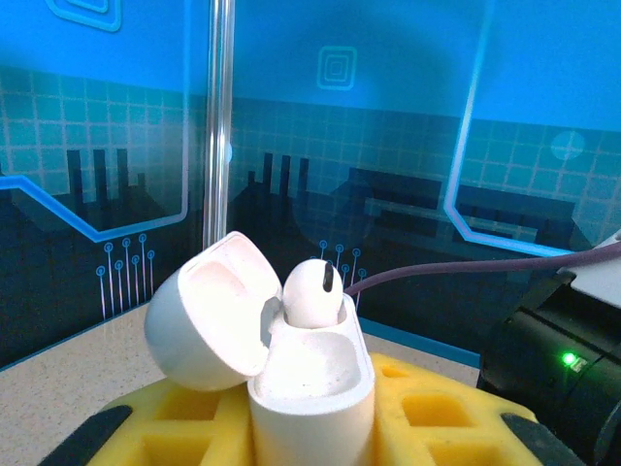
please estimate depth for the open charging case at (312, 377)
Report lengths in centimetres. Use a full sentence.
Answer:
From the lens, the open charging case at (312, 377) is about 6.3 centimetres away.
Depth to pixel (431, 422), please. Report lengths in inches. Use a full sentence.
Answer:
The distance from the camera to pixel (431, 422) is 2.7 inches.
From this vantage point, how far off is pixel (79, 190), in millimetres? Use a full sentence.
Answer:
From the viewpoint of this photo, pixel (79, 190) is 594 millimetres away.
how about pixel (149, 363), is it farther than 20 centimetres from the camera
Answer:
yes
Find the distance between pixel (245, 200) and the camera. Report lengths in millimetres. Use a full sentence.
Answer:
Pixel (245, 200) has a depth from the camera of 853 millimetres.
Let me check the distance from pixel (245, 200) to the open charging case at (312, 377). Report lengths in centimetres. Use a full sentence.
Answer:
As the crow flies, pixel (245, 200) to the open charging case at (312, 377) is 81.0 centimetres.
